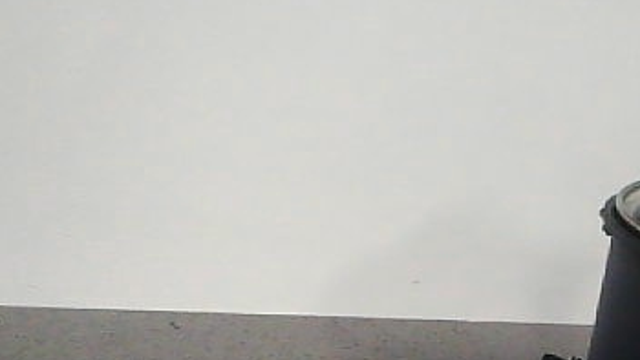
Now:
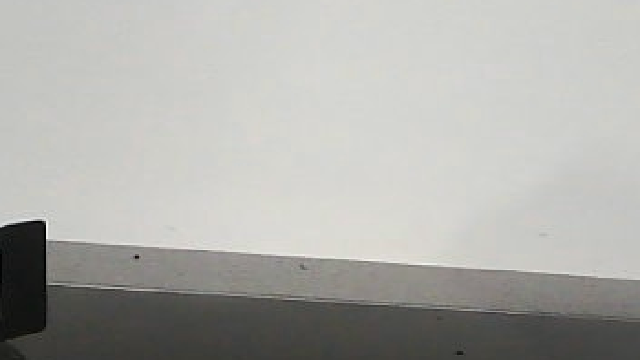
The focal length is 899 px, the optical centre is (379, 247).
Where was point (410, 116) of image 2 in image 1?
[280, 171]
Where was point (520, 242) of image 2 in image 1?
[393, 290]
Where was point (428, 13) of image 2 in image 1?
[296, 71]
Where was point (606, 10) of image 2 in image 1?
[472, 68]
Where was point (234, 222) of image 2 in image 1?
[100, 279]
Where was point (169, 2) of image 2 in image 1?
[20, 60]
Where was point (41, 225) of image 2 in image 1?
out of view
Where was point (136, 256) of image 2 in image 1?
out of view
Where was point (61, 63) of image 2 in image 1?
out of view
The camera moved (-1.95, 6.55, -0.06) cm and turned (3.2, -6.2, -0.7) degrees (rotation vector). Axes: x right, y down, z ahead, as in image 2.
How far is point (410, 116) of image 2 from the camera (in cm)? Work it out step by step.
In image 1: (280, 171)
Lens distortion: small
Without the rotation = (280, 171) rotated by (-3.2, 6.2, 0.7) degrees = (378, 221)
Disparity in y = 221 − 116 = 105 px
Pixels from centre = 221 − 247 = -26 px
Depth = (focal length × move down − pixels from centre × move ahead) ÷ disparity = (899 × 6.55 − (-26) × (-0.06)) ÷ 105 = (5888.45 − 1.56) ÷ 105 = 5886.89 ÷ 105 = 56.1 cm
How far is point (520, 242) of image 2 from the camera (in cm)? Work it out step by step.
In image 1: (393, 290)
Lens distortion: small
Without the rotation = (393, 290) rotated by (-3.2, 6.2, 0.7) degrees = (490, 342)
Disparity in y = 342 − 242 = 100 px
Pixels from centre = 342 − 247 = 95 px
Depth = (focal length × move down − pixels from centre × move ahead) ÷ disparity = (899 × 6.55 − 95 × (-0.06)) ÷ 100 = (5888.45 − (-5.7)) ÷ 100 = 5894.15 ÷ 100 = 58.9 cm
